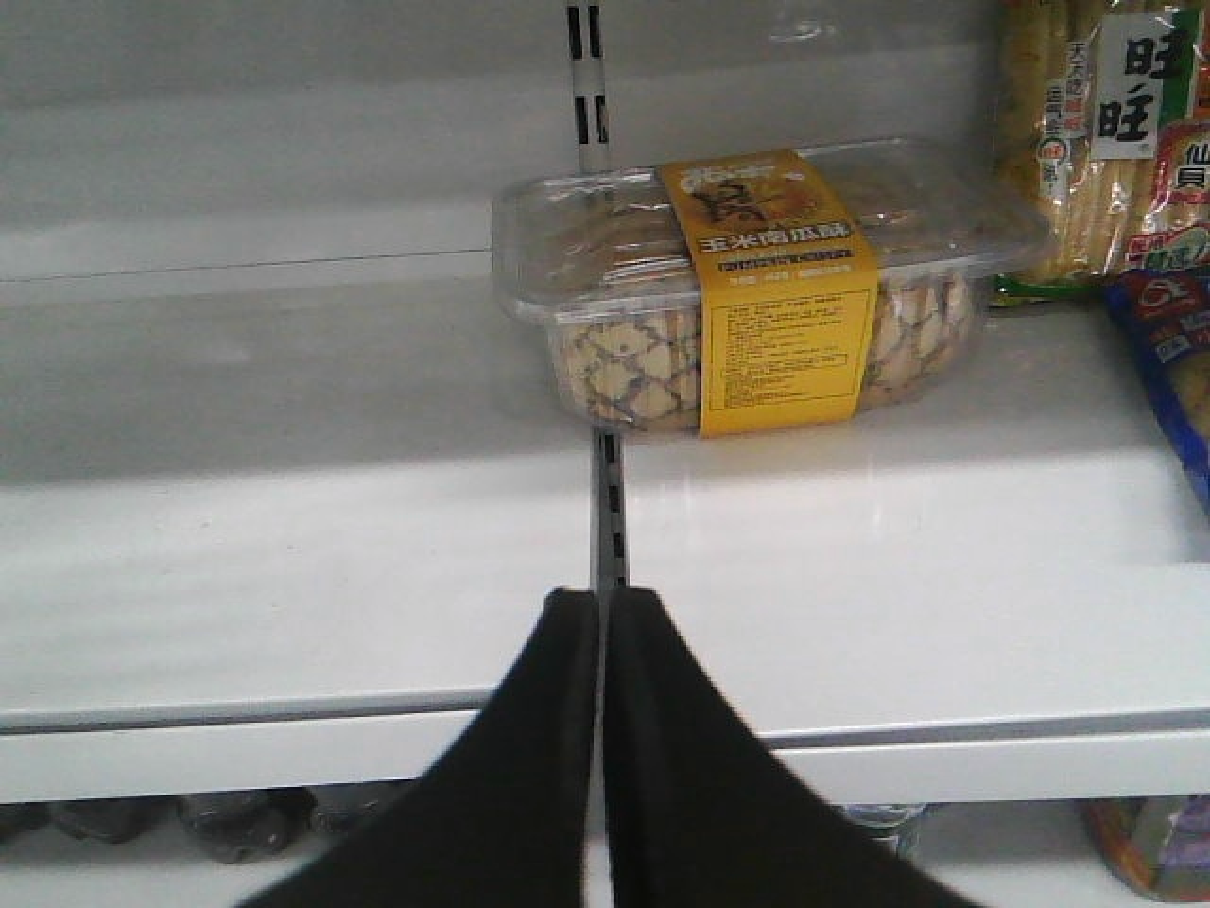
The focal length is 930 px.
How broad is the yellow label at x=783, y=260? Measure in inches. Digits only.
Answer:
2.8
